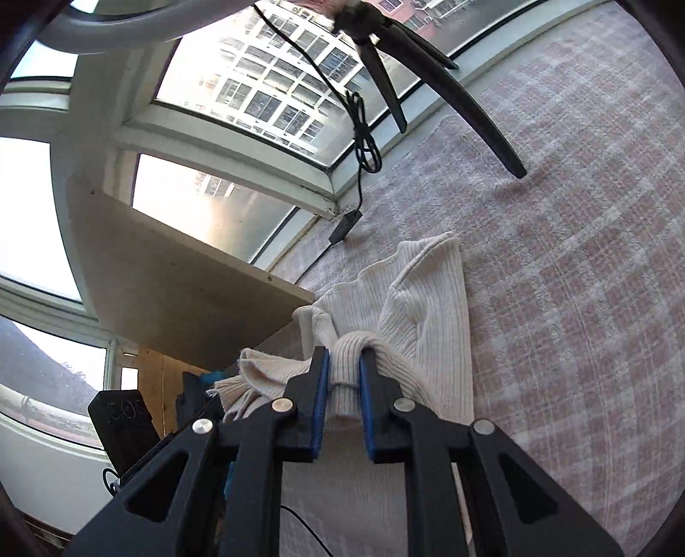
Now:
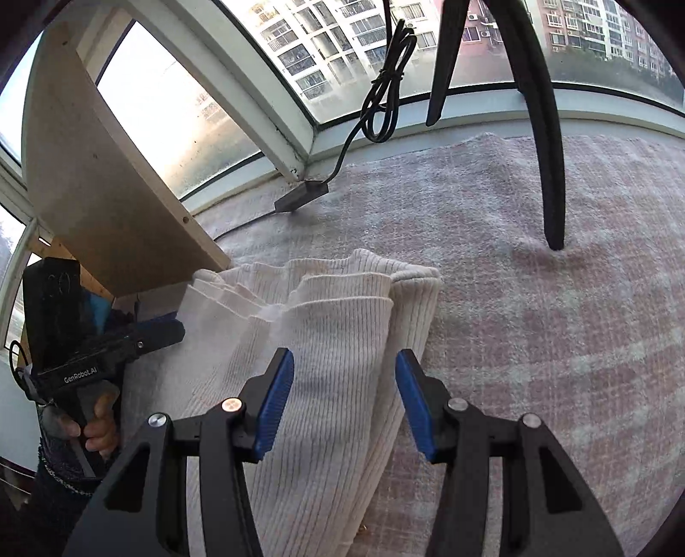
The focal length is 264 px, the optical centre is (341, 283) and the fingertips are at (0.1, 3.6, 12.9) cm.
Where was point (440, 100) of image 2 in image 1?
[399, 112]
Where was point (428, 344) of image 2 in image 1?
[467, 280]
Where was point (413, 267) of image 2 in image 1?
[436, 237]
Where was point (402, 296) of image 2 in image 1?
[436, 258]
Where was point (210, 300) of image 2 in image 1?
[315, 324]
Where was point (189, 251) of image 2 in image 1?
[281, 300]
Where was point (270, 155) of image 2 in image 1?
[305, 206]
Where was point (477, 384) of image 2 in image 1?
[506, 289]
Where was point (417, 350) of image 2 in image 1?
[461, 286]
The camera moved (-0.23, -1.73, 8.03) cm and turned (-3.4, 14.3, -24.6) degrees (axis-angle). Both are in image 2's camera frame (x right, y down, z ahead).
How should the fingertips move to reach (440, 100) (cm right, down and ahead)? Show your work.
Match in image 1: (399, 112)
Lens distortion: too large to triangulate
Depth ≈ 16.9 cm
Right of the camera ≈ 8.2 cm
Down from the camera ≈ -15.2 cm
From the fingertips = (right, down, depth) − fingertips = (8.2, -15.2, 16.9) − (0.1, 3.6, 12.9) = (8.1, -18.8, 4.0) cm
Is that point where the fingertips would close? no
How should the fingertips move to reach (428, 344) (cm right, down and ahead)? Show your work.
Match in image 1: (467, 280)
Lens distortion: small
With the camera's turn undone = (467, 280) rotated by (3.4, -14.3, 24.6) degrees = (389, 301)
Parallax in y = 301 − 344 = -43 px
Pixels from centre = 301 − 283 = 18 px
Depth = (focal length × move down − pixels from centre × move ahead) / parallax = (264 × (-1.73) − 18 × 8.03) / (-43) = (-456.72 − 144.54) / (-43) = -601.26 / (-43) = 14.0 cm
Right of the camera ≈ 4.9 cm
Down from the camera ≈ 3.5 cm
From the fingertips = (right, down, depth) − fingertips = (4.9, 3.5, 14.0) − (0.1, 3.6, 12.9) = (4.8, -0.1, 1.1) cm
Is that point where the fingertips would close? maybe
